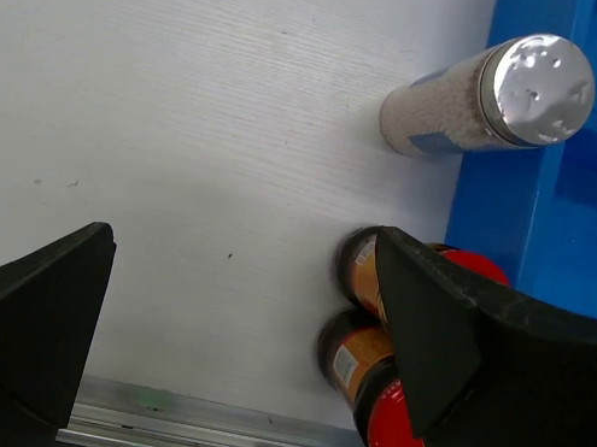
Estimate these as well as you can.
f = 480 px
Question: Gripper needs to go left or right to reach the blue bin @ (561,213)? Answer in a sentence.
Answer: To reach the blue bin, the hand has to go right.

